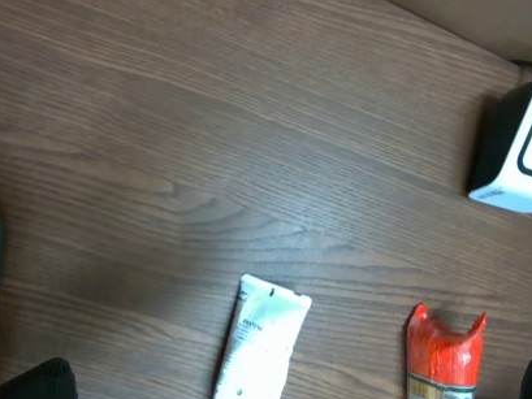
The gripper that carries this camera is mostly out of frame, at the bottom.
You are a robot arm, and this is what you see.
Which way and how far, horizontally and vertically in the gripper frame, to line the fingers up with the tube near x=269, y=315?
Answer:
left 2.0cm, then down 16.6cm
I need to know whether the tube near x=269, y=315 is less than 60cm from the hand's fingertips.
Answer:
yes
